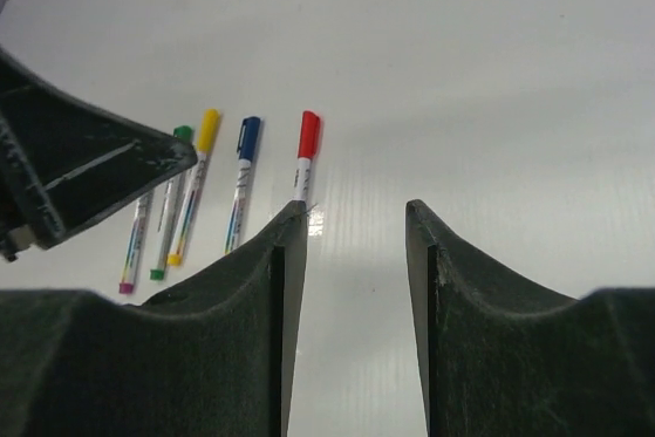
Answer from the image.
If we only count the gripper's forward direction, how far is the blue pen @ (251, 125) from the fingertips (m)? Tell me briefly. About 0.189 metres, forward only.
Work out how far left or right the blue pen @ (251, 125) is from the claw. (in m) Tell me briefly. Roughly 0.091 metres to the left for the blue pen @ (251, 125).
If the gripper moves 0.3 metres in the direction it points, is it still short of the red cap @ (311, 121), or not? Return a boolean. False
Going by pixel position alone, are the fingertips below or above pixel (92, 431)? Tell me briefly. The fingertips appear above pixel (92, 431) in the frame.
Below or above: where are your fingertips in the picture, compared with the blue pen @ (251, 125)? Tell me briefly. The fingertips appear below the blue pen @ (251, 125) in the picture.
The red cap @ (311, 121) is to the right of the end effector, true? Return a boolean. False
